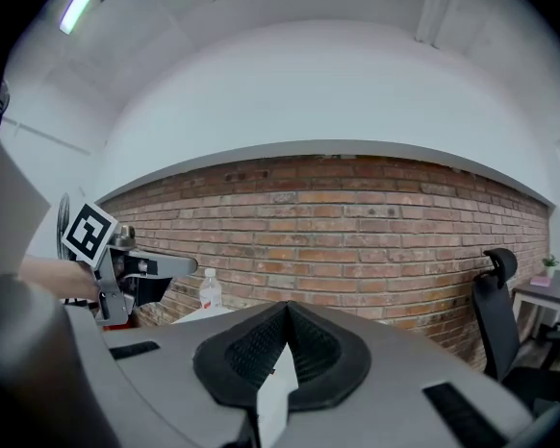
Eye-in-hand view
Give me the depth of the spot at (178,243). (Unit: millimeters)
727 millimeters.
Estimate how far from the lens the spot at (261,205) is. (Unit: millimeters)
632 millimeters.
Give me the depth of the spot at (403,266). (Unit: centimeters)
45.6 centimeters.
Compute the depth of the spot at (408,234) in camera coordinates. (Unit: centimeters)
46.8 centimeters.
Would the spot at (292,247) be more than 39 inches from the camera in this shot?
No.
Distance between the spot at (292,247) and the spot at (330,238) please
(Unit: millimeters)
153 millimeters.
